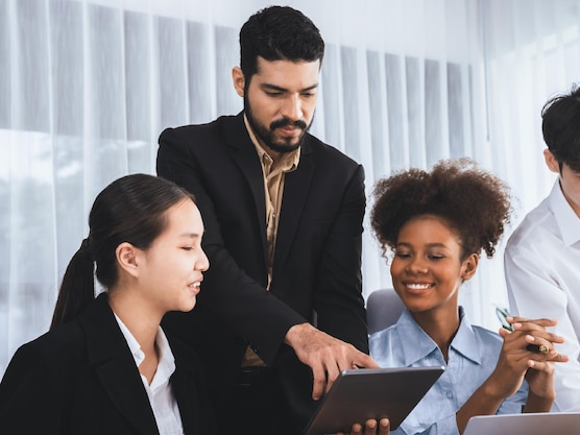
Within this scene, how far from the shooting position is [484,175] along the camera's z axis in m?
2.11

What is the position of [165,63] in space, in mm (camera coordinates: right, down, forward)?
(-477, -591, 3072)

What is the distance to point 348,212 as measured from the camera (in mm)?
1832

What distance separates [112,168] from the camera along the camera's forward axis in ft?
9.60

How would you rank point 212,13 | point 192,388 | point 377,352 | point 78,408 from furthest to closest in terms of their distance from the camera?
point 212,13 → point 377,352 → point 192,388 → point 78,408

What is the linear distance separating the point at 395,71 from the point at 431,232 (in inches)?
76.6

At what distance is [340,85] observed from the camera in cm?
350

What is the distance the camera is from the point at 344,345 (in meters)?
1.38

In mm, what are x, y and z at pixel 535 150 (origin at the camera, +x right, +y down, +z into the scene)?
(1142, -310, 3705)

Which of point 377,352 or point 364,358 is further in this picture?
point 377,352

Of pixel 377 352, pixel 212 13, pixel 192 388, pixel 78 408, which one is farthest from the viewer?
pixel 212 13

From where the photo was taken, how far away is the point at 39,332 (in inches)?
111

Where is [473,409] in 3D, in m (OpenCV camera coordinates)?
(0.38, 0.40, 1.66)

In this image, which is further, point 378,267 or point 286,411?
point 378,267

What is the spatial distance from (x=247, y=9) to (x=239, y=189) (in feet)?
5.62

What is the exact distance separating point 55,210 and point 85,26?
2.20 ft

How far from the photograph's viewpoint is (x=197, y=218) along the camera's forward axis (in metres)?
1.58

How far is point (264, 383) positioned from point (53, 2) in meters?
1.79

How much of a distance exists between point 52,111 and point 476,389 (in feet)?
5.89

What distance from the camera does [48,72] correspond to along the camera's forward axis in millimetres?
2829

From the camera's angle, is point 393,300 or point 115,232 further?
point 393,300

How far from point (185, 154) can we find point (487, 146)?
8.05 feet

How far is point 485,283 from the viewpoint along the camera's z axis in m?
3.78
